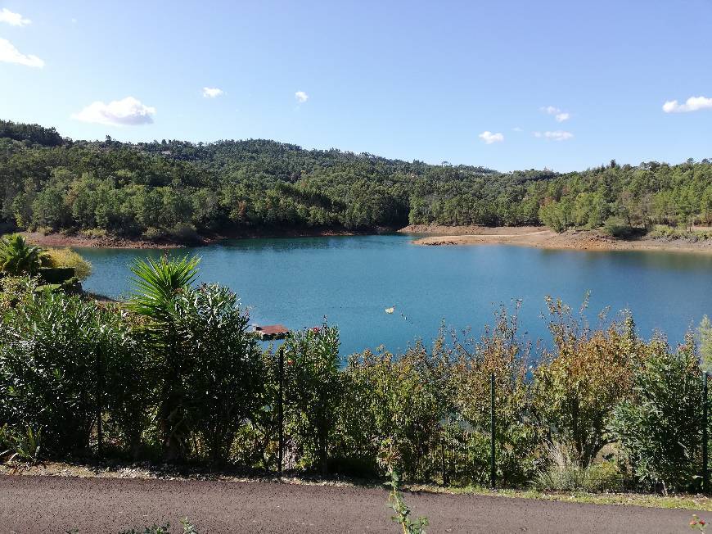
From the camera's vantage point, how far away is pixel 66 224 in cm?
7644

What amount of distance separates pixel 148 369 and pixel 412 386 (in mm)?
4220

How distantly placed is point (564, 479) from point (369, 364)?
13.5 ft

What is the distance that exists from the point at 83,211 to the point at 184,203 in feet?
46.6

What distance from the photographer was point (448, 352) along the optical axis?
38.2 ft

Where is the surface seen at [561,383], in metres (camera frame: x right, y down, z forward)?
(3.63, 2.06, 9.01)

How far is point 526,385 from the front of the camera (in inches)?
388

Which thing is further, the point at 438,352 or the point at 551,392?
the point at 438,352

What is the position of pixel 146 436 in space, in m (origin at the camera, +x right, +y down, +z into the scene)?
(-3.35, 2.71, 8.15)

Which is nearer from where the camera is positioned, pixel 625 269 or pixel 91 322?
pixel 91 322

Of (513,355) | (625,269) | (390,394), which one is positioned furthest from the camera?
(625,269)

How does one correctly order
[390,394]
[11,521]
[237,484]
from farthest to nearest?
[390,394] → [237,484] → [11,521]

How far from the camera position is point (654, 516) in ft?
21.9

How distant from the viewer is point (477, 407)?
899 centimetres

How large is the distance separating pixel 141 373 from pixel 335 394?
2966 millimetres

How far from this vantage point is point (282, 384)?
7.93m

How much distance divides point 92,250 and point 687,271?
7108cm

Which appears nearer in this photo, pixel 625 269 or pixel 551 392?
pixel 551 392

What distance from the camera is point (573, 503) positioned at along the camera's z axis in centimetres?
701

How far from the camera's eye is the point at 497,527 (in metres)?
6.27

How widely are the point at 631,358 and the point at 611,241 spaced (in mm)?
78208

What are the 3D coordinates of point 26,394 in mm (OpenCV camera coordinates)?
(-4717, 1822, 7285)

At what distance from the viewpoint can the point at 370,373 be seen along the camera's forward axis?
932 centimetres
